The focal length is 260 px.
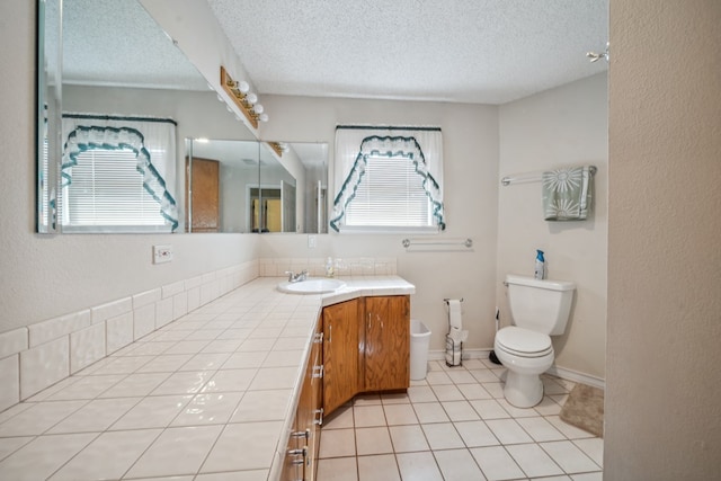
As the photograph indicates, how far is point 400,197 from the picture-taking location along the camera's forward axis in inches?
89.7

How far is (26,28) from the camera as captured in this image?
0.56 metres

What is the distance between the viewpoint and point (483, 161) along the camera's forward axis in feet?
7.69

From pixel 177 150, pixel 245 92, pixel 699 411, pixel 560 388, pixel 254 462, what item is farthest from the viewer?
pixel 560 388

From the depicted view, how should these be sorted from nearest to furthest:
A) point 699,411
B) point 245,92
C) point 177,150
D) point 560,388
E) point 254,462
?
point 254,462 → point 699,411 → point 177,150 → point 245,92 → point 560,388

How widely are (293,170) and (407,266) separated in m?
1.29

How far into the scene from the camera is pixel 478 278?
2357 millimetres

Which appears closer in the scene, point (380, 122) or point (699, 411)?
point (699, 411)

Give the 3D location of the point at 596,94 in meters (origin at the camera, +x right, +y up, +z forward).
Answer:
(1.76, 1.09, 1.90)

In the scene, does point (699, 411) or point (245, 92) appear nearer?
point (699, 411)

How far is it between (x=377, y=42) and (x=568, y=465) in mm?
2594

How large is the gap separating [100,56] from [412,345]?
7.11ft

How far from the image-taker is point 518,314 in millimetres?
2062

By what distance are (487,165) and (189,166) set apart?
2305mm

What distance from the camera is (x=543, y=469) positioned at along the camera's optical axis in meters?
1.28

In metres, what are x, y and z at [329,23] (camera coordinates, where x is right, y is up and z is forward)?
(-0.18, 1.24, 1.46)

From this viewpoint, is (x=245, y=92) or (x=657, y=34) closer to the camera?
(x=657, y=34)

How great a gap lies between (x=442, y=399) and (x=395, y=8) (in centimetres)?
243

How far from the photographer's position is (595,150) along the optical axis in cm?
191

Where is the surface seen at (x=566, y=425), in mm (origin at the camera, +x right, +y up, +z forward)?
(1272, -1143, 1578)

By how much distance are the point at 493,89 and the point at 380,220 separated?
4.68 ft

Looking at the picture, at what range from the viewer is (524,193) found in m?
2.22

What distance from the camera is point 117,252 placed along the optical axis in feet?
2.59
